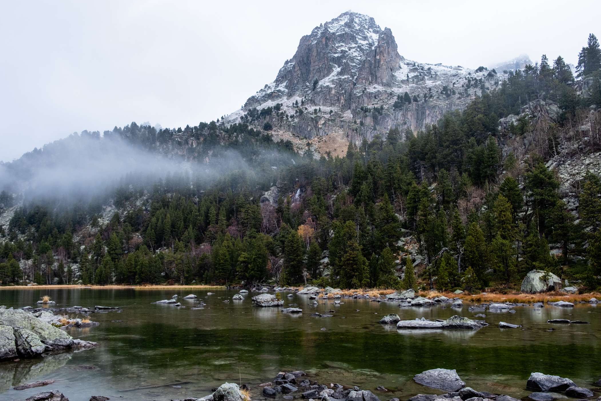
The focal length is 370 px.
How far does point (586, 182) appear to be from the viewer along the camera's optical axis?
6583 cm

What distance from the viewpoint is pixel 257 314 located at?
43.5 metres

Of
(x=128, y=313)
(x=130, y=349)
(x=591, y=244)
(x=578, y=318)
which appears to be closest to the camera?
(x=130, y=349)

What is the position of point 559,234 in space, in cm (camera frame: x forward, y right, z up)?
(6378, 4351, -575)

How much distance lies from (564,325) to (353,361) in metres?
21.5

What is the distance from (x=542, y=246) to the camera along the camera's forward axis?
5843 cm

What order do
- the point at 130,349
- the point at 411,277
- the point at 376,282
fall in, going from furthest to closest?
1. the point at 376,282
2. the point at 411,277
3. the point at 130,349

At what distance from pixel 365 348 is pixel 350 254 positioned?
56.5 meters

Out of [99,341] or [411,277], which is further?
[411,277]

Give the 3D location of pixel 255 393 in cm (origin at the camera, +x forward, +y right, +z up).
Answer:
(1429, -175, -758)

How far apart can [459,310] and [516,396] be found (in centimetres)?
3192

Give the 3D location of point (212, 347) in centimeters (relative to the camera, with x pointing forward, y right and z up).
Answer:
(2352, -567, -953)

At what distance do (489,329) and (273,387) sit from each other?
21.4m

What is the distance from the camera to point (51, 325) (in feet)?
82.8

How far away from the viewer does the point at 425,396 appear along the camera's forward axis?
13262 mm

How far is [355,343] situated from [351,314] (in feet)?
55.8

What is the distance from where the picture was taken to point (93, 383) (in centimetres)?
1573

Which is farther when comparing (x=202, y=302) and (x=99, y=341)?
(x=202, y=302)

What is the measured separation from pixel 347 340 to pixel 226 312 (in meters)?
23.8

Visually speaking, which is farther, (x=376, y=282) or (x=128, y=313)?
(x=376, y=282)

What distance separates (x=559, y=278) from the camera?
190ft

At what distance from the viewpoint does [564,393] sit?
45.5 ft

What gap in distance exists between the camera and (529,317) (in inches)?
1407
